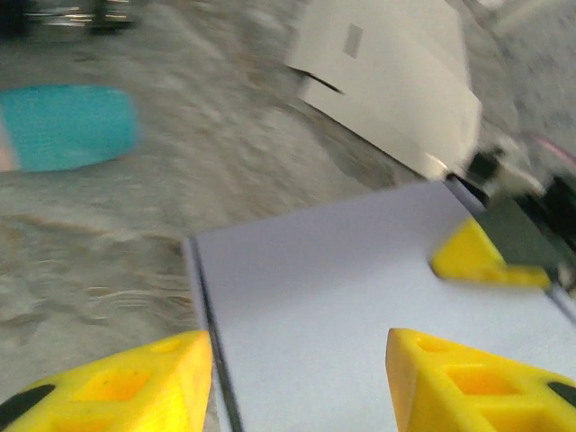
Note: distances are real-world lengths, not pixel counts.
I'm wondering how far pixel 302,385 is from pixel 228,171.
About 164mm
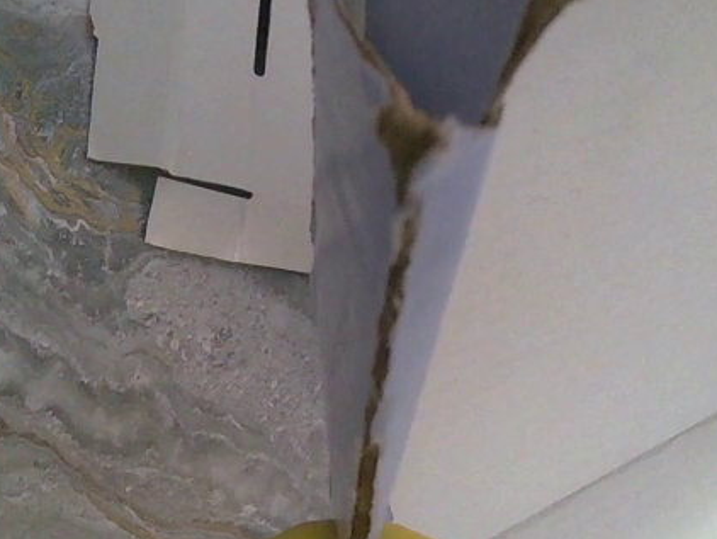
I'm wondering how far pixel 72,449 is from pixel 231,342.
About 69mm
